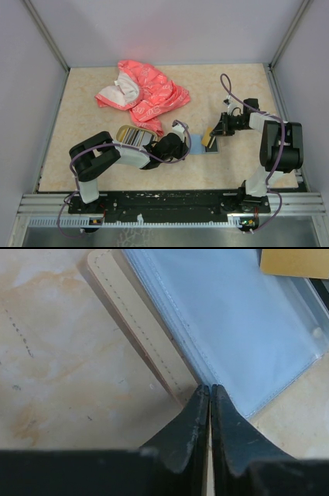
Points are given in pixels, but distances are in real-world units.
Work out how far the point at (195, 360) is from the point at (163, 298).
Answer:
~3.0cm
What depth does the camera see the point at (236, 382) at?
Answer:
~15.2cm
How far off is the point at (63, 267) from whoever took this picture?
Answer:
~14.6cm
Compute the depth of the point at (195, 360) in camera coordinates.
Answer:
~14.7cm
If I'm looking through this camera, how far away is the point at (227, 332)?
Answer:
~15.0cm
Depth estimate for the point at (163, 298), please.
Answer:
~14.2cm
In this picture, how far from the camera is the point at (228, 366)?
Answer:
~15.1cm
